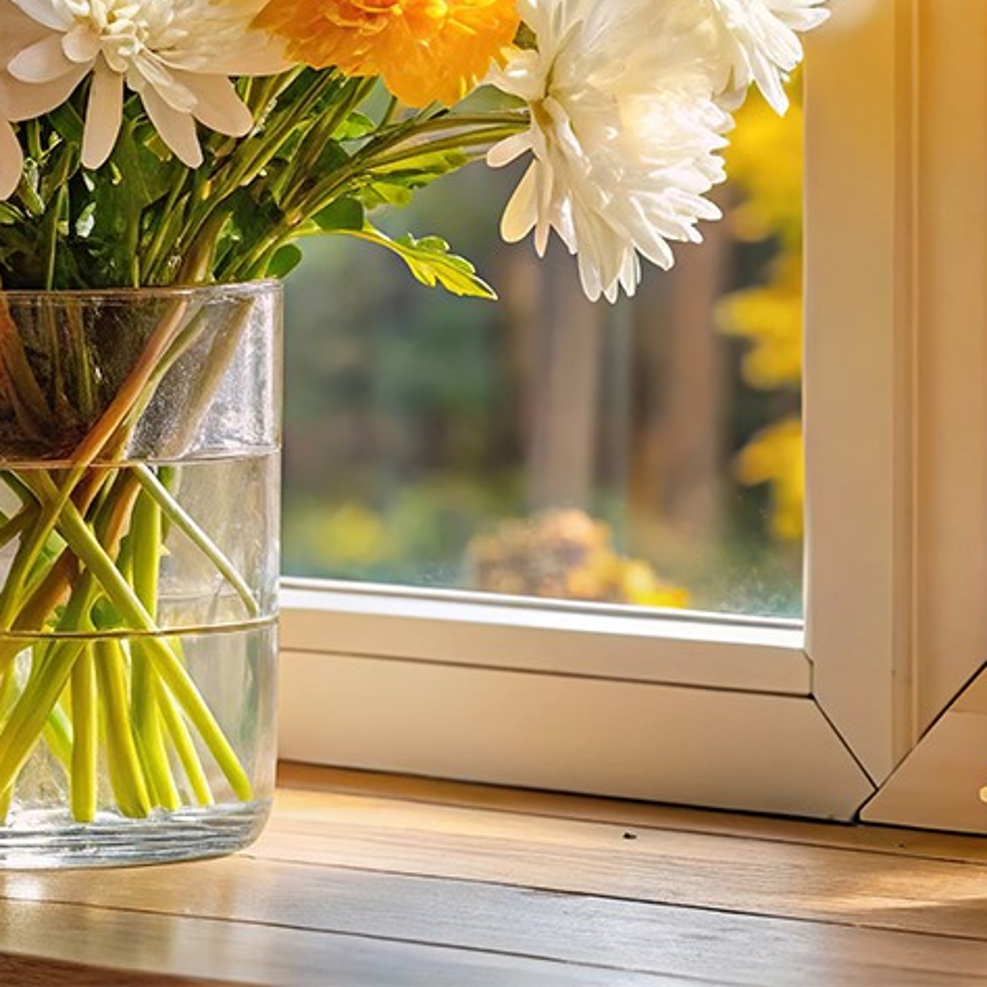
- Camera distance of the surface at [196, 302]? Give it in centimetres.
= 110.8
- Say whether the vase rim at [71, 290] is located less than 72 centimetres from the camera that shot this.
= No
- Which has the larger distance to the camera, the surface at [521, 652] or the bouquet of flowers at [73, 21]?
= surface at [521, 652]
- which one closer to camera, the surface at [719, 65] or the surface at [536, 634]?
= surface at [719, 65]
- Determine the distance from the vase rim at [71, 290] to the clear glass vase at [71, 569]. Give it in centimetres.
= 8.3
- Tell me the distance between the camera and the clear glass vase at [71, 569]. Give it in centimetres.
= 110.5
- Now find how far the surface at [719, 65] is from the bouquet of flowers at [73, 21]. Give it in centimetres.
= 19.4
